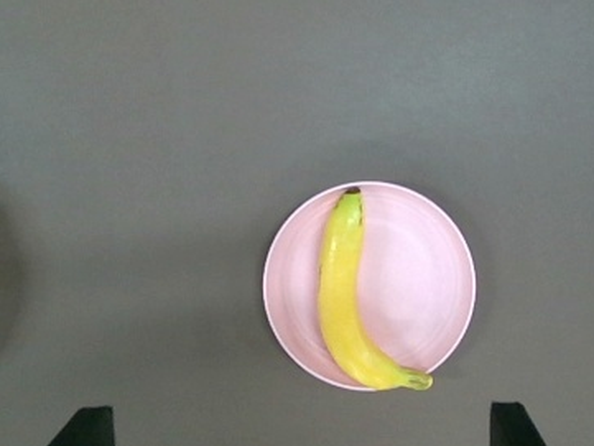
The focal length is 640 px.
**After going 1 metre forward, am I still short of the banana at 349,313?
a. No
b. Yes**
a

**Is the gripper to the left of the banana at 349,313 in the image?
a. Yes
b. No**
a

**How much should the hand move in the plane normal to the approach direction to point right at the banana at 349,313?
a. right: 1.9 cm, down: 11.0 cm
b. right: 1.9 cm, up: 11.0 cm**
a

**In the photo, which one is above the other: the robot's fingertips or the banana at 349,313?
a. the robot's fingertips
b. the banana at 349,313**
b

